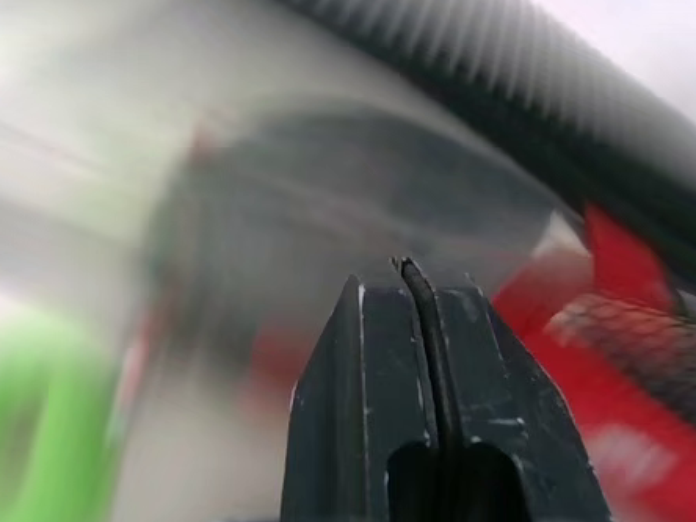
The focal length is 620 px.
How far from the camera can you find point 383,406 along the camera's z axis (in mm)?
64

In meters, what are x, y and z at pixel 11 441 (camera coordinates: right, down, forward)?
(-0.099, 0.053, 0.183)

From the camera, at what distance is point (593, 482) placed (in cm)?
6.1

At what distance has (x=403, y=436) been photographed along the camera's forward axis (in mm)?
61

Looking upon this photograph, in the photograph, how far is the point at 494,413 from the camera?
0.064m

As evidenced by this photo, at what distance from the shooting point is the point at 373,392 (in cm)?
6.5

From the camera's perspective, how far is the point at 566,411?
0.220ft

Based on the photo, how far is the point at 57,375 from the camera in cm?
19.8

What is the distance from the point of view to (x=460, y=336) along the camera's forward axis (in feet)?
0.239

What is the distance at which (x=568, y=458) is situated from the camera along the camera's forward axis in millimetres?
62

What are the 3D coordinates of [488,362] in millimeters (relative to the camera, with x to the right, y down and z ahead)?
(16, 11, 70)
